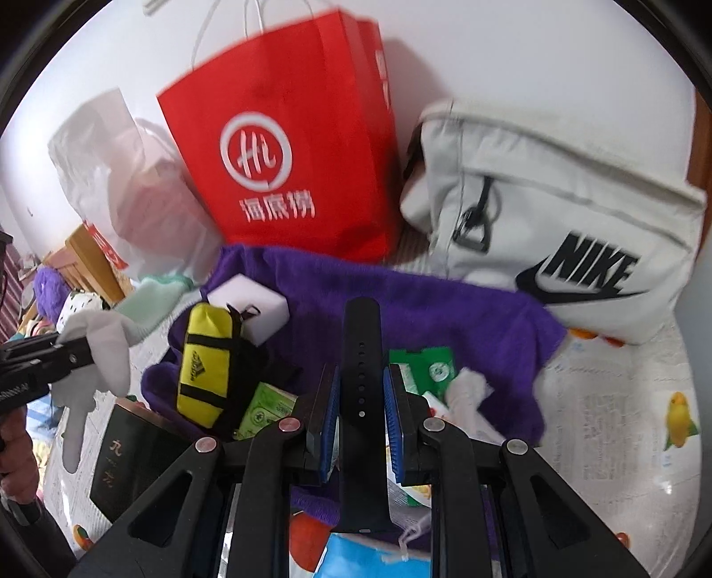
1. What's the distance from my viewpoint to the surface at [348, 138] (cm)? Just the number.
20.3
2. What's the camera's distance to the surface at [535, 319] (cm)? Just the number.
19.1
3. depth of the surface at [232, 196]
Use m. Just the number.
0.274
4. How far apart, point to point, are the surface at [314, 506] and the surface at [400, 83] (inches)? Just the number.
15.8
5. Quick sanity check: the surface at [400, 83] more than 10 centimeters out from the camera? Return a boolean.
true
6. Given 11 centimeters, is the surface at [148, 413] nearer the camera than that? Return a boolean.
false
